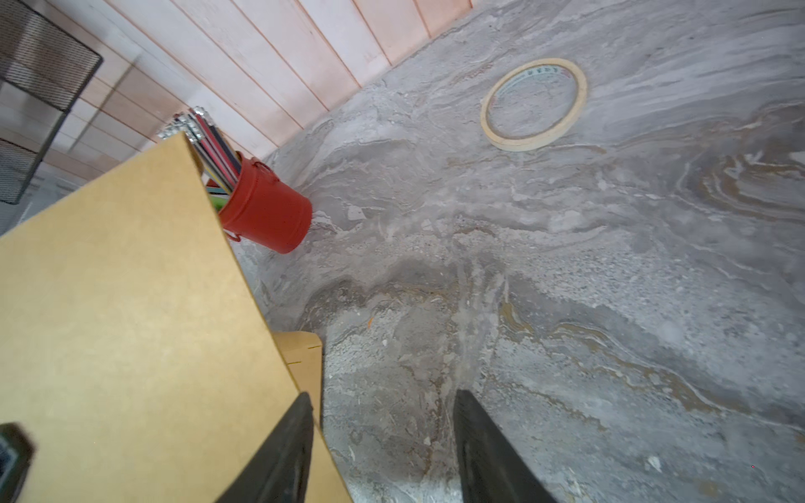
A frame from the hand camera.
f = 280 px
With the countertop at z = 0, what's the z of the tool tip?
roughly 159 mm
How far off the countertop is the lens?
roughly 249 mm
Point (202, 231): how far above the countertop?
roughly 206 mm
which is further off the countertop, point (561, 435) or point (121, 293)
point (121, 293)
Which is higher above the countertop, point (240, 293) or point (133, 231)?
point (133, 231)
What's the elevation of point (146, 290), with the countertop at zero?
roughly 210 mm
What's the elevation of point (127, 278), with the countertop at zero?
roughly 215 mm
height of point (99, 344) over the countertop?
roughly 212 mm
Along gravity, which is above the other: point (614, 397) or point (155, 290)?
point (155, 290)
